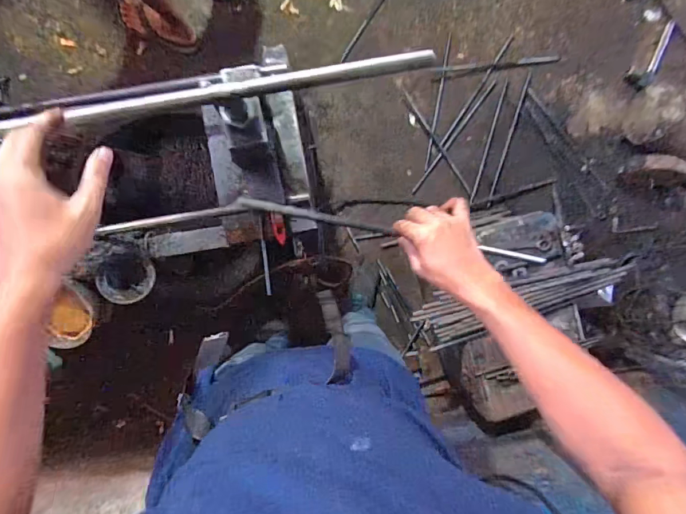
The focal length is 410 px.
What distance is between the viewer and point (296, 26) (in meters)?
1.334

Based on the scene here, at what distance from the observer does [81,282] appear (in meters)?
0.665

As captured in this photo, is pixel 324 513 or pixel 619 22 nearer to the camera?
pixel 324 513

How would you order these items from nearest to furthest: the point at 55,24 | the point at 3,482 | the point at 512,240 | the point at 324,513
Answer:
the point at 324,513 < the point at 3,482 < the point at 512,240 < the point at 55,24

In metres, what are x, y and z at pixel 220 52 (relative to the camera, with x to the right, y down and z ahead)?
(-0.407, -0.682, 1.368)

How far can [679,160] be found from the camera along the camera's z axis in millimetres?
1234

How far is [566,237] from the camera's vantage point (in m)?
1.016

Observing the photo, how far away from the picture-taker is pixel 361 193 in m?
1.390

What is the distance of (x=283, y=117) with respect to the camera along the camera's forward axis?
2.156ft

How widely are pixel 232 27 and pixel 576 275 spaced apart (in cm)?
128.2

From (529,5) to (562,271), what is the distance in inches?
38.58

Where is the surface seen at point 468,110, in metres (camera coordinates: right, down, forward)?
(0.421, -0.495, 1.383)

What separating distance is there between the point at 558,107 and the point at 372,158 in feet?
2.198

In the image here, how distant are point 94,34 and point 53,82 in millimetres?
198

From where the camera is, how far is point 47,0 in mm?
1259

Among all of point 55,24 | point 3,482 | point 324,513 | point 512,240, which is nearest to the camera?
point 324,513

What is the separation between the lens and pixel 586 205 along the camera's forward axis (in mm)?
1431

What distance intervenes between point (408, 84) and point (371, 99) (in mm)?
140

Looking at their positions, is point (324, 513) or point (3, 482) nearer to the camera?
point (324, 513)

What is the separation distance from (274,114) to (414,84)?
0.857 m

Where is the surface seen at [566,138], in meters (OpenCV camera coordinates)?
(0.769, -0.409, 1.415)

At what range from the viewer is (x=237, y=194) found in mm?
717

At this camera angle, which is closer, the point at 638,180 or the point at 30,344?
the point at 30,344
